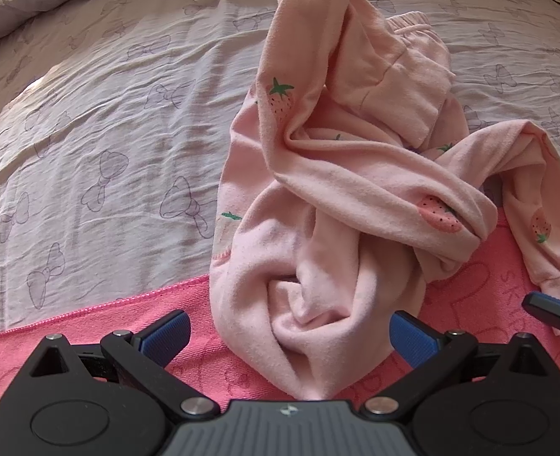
Estimate the real-world distance between the crumpled pink pyjama garment at pixel (x=332, y=219) and the point at (x=431, y=310). A rough figure will do. Reply in plain English.
The distance is about 100 millimetres.

how far away is the point at (x=50, y=344) from the point at (x=176, y=323)
A rough figure will do. Reply in plain English.
They're about 56 millimetres apart.

Does the crumpled pink pyjama garment at pixel (x=332, y=219) lie farther from the camera than the point at (x=176, y=323)? Write 1 for yes and 0 for no.
1

Checking: how far is the point at (x=317, y=81) from my camera right now? A rough figure will do. Reply in plain English.
187 millimetres, roughly.

Find the depth of the point at (x=407, y=340). A rough figure will do. Reply in plain English.
Approximately 112 millimetres.

Depth check: which is nearer the camera, the point at (x=139, y=139) or the point at (x=281, y=197)? Reply in plain English.
It's the point at (x=281, y=197).

I'd like the distance from the camera to the point at (x=431, y=310). A rough figure will do. Reply in plain English.
Maybe 196 millimetres.

